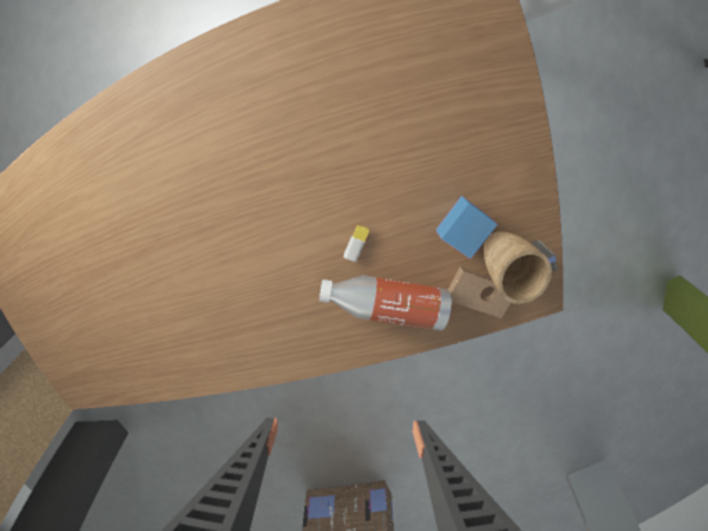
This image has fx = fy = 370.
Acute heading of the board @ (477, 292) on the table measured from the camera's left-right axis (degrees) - 20°
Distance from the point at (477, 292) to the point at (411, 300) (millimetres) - 112 mm
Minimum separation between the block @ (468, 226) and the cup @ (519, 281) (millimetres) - 11 mm
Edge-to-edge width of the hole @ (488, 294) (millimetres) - 26 mm
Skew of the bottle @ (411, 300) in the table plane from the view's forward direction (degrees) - 81°
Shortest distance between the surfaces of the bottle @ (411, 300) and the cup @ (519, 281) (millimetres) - 62 mm
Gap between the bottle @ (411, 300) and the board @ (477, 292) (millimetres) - 6 mm
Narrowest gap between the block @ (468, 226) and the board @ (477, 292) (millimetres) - 28 mm
